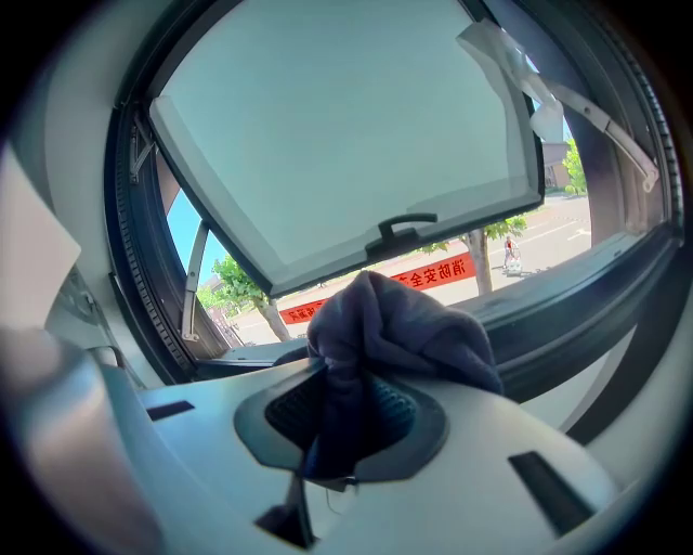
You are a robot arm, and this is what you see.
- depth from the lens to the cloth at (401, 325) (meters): 0.085
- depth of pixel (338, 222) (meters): 0.360
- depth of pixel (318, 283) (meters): 0.441
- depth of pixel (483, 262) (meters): 2.848
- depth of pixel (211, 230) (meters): 0.352
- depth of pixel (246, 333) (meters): 4.532
